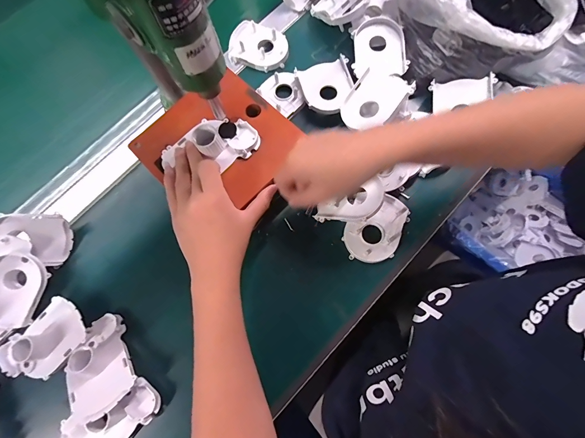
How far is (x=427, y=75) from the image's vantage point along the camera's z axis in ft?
1.326

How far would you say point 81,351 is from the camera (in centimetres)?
32.7

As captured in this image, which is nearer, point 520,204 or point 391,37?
point 391,37

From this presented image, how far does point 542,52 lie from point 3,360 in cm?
71.3

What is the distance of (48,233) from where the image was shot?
37.9cm

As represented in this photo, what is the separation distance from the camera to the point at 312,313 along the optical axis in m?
0.366

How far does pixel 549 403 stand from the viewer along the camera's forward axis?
0.181 metres

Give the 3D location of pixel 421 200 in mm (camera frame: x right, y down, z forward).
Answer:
(160, -22, 386)

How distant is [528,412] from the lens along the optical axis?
18.3 centimetres

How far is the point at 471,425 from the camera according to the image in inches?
7.55

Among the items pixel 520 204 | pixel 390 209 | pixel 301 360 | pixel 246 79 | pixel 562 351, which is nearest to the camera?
pixel 562 351

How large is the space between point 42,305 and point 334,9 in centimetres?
53.1

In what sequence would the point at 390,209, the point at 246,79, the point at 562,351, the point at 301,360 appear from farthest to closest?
the point at 246,79
the point at 390,209
the point at 301,360
the point at 562,351

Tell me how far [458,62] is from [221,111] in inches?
11.69

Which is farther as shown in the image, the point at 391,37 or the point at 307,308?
the point at 391,37

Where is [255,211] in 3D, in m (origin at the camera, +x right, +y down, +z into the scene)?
(-0.039, -0.008, 0.324)

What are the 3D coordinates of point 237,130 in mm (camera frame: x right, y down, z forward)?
(-61, -98, 346)

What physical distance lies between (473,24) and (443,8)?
39 millimetres

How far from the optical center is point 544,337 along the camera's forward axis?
200 mm

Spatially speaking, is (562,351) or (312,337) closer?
(562,351)

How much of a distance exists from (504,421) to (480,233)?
68.4 cm

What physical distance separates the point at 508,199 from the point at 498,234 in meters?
0.120

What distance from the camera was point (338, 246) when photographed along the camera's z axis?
38.2cm
